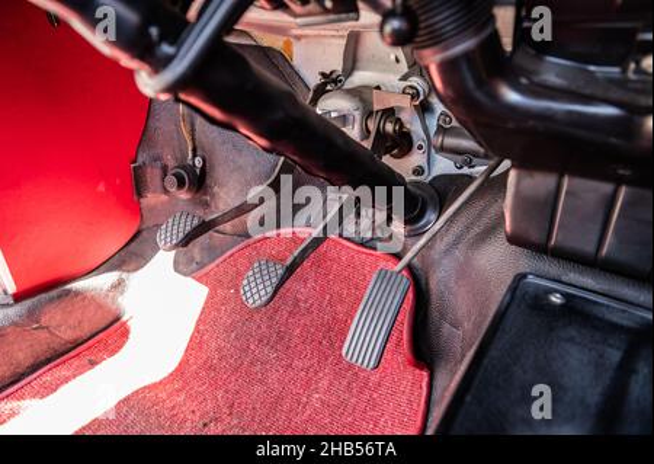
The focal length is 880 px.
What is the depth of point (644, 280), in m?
0.85
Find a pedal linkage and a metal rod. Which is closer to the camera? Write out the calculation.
Pedal linkage: pixel (199, 226), depth ≈ 125.1 cm
Metal rod: pixel (448, 214), depth ≈ 94.1 cm
Depths: 94.1 < 125.1
Closer to the camera: metal rod
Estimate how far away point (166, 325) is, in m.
1.21
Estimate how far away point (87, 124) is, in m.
1.21
